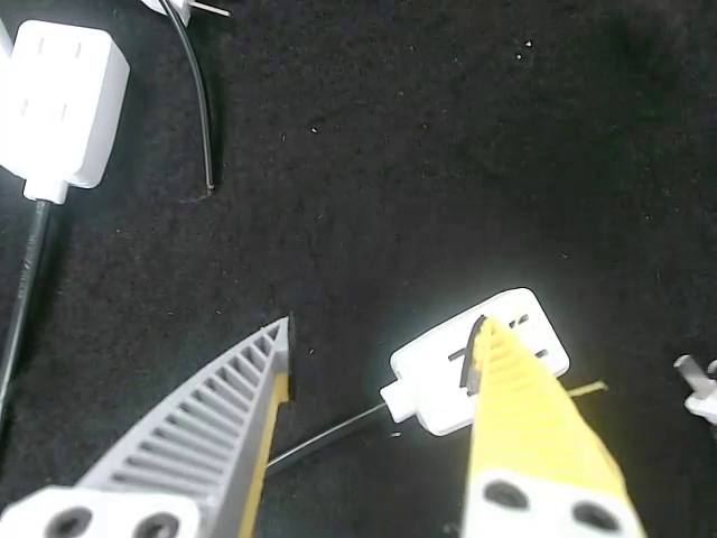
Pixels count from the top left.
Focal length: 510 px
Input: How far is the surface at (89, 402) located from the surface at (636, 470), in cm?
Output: ~17.8 cm
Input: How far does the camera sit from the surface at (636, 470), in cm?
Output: ~16.8 cm
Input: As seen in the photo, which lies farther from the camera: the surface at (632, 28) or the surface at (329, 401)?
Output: The surface at (632, 28)
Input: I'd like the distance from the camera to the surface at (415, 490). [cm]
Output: ~16.2 cm
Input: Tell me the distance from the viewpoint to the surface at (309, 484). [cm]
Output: ~16.0 cm
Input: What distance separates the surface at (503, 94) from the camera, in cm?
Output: ~19.1 cm
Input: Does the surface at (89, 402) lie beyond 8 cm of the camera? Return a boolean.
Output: True
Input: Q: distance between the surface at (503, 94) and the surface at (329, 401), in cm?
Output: ~12.8 cm
